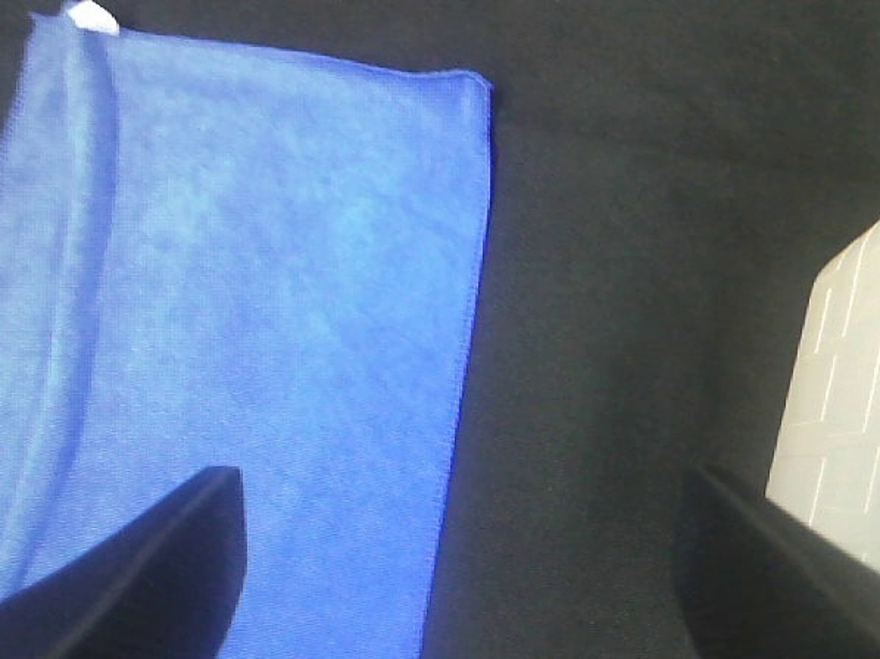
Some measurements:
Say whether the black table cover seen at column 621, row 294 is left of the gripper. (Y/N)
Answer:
N
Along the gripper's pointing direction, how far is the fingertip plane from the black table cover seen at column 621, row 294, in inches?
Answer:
11.8 inches
